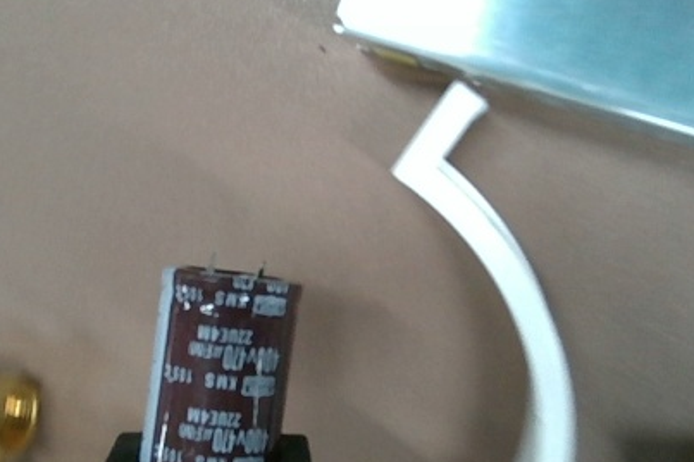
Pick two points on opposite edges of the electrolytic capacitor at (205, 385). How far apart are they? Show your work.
Physical span ~ 2.9 cm
Endpoints: (152, 379), (285, 396)
Apparent span = sqrt((285 - 152)**2 + (396 - 379)**2) = 134 px
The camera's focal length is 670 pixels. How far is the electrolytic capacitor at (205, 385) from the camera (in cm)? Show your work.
Distance = focal length * physical span / apparent span = 670 * 2.9 / 134 = 14.5 cm
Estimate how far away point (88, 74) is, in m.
0.202
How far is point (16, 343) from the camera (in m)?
0.226
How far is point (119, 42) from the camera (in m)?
0.197
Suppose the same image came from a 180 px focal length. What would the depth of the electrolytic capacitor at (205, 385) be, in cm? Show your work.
Distance = focal length * physical span / apparent span = 180 * 2.9 / 134 = 3.9 cm
